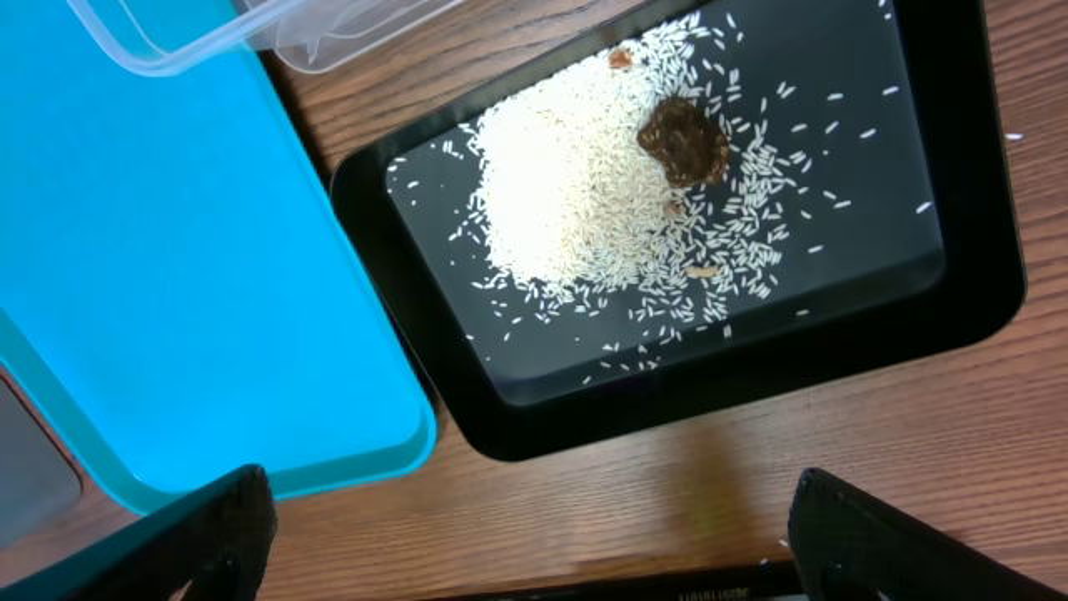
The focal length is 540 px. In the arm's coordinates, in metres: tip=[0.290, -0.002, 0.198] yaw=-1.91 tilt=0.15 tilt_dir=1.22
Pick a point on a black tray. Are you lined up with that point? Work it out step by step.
Black tray: pixel (918, 303)
Going straight down, the gripper lands at: (592, 207)
Gap right in the picture ≈ 0.164 m
Gap up in the picture ≈ -0.041 m
Picture right, in the arm's axes = (cos(yaw), sin(yaw)) = (cos(-1.91), sin(-1.91)) = (-0.333, -0.943)
Picture up, in the arm's axes = (-sin(yaw), cos(yaw)) = (0.943, -0.333)
Move = gap right × picture right + gap up × picture up = 0.164 × (-0.333, -0.943) + (-0.041) × (0.943, -0.333) = (-0.093, -0.141) m
Goal = tip + move = (0.290, -0.002) + (-0.093, -0.141) = (0.197, -0.143) m
Distance to move = √((-0.093)² + (-0.141)²) = 0.169 m
Lined up (within 0.02 m)? 0.169 ≥ 0.02, so no
